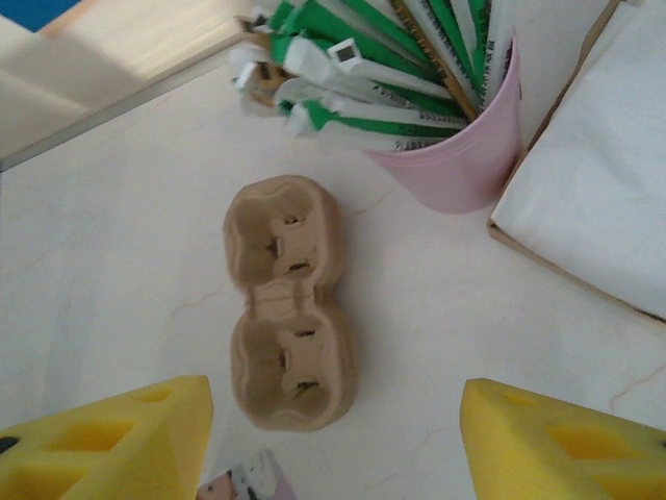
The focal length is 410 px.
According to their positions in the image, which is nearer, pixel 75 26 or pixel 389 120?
pixel 389 120

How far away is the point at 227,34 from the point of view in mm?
512

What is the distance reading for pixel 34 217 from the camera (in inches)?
25.78

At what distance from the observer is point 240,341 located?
1.187ft

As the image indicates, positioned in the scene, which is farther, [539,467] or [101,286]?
[101,286]

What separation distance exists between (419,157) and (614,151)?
164 mm

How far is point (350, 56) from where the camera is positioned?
17.2 centimetres

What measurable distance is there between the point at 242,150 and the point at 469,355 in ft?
1.082

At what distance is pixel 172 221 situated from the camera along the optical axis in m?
0.516

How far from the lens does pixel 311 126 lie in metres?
0.171

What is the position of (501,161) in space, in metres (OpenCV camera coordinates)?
(0.114, -0.059, 0.273)

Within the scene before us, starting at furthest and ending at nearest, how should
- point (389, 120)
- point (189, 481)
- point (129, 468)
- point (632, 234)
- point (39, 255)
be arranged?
point (39, 255), point (632, 234), point (389, 120), point (189, 481), point (129, 468)

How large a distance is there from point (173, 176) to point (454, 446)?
44.2 cm

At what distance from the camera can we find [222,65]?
20.30 inches

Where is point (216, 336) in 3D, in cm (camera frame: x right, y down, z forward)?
(-12.9, 9.9, 46.4)

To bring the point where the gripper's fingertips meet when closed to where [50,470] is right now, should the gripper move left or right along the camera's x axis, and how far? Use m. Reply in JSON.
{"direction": "left", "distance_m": 0.042}

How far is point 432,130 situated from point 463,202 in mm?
105

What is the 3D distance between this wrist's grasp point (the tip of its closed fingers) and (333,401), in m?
0.235

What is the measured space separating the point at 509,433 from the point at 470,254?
299mm

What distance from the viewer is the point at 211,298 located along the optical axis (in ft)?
1.553

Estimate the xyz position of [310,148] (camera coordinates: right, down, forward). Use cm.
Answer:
(-2.2, -10.9, 43.7)

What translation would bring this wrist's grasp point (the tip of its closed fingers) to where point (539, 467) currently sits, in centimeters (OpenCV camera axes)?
(3.0, -0.1, -3.3)

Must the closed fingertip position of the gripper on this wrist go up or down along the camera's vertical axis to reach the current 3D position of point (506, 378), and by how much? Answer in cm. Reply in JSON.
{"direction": "down", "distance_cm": 7.1}

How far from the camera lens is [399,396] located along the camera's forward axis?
1.202 ft

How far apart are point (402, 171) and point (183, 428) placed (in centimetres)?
20.7

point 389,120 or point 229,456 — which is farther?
point 229,456

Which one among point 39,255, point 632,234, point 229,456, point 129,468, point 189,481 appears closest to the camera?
point 129,468
